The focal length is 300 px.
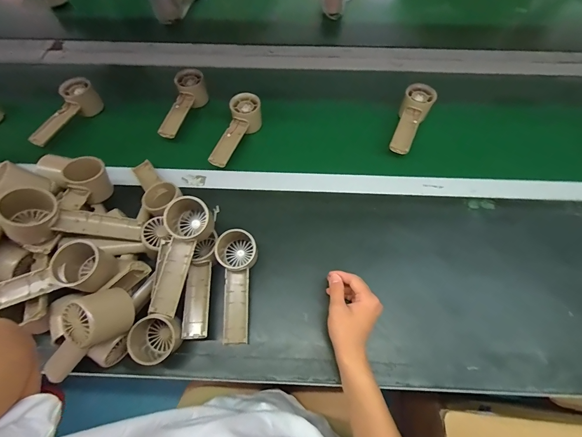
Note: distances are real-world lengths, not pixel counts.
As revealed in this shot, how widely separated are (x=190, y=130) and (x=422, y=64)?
54.6 centimetres

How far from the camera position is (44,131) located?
57.6 cm

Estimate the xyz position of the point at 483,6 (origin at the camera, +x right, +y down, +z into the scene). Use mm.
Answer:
(624, -687, 961)

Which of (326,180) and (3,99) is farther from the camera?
(3,99)

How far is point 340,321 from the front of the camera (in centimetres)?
37.6

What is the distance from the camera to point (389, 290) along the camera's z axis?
1.537 feet

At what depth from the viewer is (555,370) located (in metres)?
0.410

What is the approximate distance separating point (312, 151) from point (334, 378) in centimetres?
44.9

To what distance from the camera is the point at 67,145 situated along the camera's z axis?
1.933 feet

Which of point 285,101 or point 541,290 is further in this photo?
point 285,101

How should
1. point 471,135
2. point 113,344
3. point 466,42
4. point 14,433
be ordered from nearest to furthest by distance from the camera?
point 14,433
point 113,344
point 471,135
point 466,42

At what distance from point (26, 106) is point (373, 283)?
2.611 feet

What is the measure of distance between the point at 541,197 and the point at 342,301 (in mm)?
428

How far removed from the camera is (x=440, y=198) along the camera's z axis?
0.525 m

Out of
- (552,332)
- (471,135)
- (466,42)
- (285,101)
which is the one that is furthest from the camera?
(466,42)

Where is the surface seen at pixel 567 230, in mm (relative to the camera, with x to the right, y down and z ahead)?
(471, 21, 504)

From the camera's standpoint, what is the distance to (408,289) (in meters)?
0.463

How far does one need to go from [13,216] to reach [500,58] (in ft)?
3.283

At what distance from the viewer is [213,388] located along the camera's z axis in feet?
1.758

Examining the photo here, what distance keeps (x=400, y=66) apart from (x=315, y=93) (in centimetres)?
20.4

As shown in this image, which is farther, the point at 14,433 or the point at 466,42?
the point at 466,42

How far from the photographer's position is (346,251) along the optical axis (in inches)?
19.97

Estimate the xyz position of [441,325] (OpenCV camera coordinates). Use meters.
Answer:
(0.221, 0.156, 0.434)
